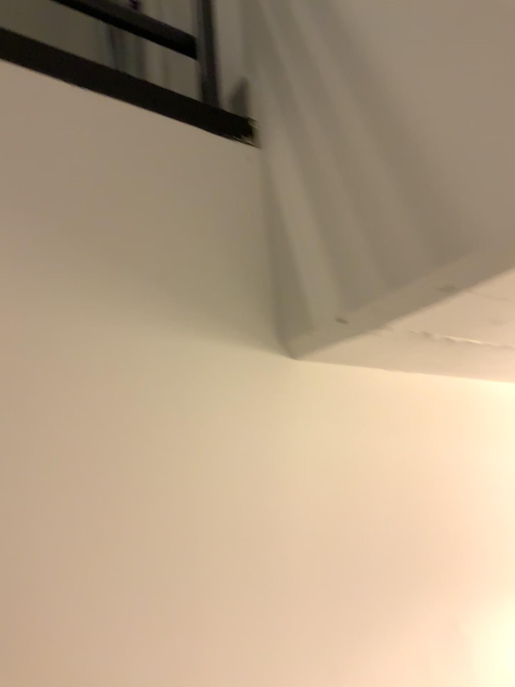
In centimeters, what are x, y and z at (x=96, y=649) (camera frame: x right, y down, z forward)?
(-16, 30, 56)

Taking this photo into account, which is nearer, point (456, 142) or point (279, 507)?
point (456, 142)

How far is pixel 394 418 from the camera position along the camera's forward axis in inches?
35.9

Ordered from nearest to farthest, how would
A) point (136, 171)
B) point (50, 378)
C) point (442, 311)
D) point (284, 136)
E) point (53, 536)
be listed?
point (53, 536) < point (50, 378) < point (442, 311) < point (136, 171) < point (284, 136)

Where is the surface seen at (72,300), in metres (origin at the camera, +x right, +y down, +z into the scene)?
(-0.21, -0.04, 0.65)

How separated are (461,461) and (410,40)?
64 cm

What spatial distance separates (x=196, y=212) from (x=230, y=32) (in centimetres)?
41

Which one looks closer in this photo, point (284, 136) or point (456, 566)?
point (284, 136)

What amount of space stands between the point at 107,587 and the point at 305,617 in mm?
261

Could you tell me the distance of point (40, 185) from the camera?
67 centimetres

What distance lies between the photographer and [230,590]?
2.12ft

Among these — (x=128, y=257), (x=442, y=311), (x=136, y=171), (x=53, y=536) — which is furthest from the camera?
(x=136, y=171)

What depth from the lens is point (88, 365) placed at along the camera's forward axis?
635 mm

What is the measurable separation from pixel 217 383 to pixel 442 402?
0.45 meters

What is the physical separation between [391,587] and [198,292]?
1.61 feet

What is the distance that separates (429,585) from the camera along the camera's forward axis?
838mm

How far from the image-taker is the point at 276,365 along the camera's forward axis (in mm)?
786

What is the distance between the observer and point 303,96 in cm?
82

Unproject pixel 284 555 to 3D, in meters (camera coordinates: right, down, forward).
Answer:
(0.03, 0.27, 0.71)

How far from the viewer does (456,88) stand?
586 millimetres

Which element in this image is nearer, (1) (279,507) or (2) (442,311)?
(2) (442,311)

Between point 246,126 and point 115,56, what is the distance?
384 millimetres

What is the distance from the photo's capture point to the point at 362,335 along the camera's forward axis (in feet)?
2.34
